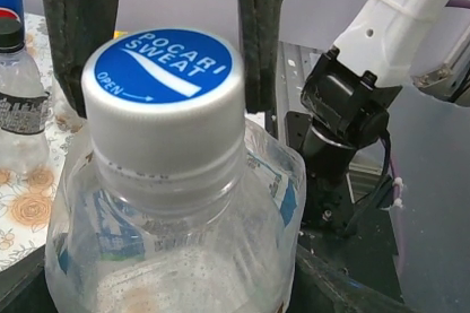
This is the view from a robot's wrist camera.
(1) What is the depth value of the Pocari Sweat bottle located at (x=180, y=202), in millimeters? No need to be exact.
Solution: 83 millimetres
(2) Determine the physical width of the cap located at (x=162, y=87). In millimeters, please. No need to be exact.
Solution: 27 millimetres
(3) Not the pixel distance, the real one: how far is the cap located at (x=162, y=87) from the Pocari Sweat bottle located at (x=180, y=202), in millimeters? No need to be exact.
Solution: 22 millimetres
